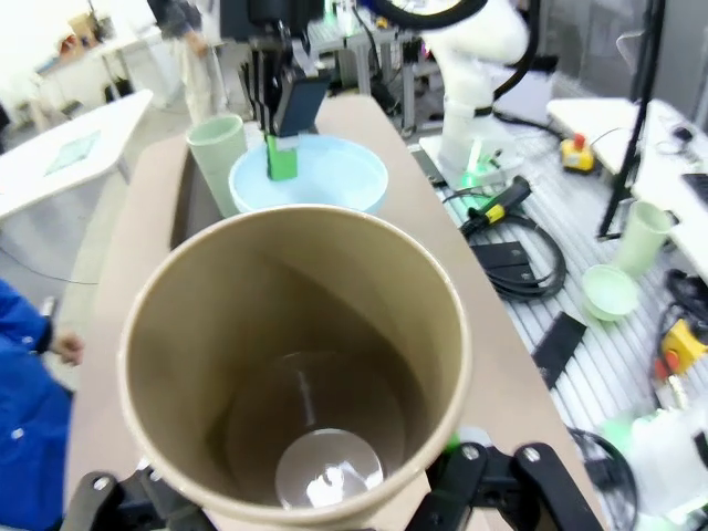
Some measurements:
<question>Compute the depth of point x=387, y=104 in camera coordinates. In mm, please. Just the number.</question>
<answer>2362</answer>
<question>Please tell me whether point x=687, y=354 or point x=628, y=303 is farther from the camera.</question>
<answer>point x=628, y=303</answer>
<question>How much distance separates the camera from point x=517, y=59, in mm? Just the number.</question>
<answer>680</answer>
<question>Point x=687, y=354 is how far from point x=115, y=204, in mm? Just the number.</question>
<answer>2886</answer>
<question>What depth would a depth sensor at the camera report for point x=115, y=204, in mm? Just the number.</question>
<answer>2364</answer>
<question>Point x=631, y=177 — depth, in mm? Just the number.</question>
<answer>535</answer>
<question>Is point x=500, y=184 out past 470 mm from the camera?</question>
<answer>Yep</answer>
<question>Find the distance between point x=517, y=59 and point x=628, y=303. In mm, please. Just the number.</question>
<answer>518</answer>
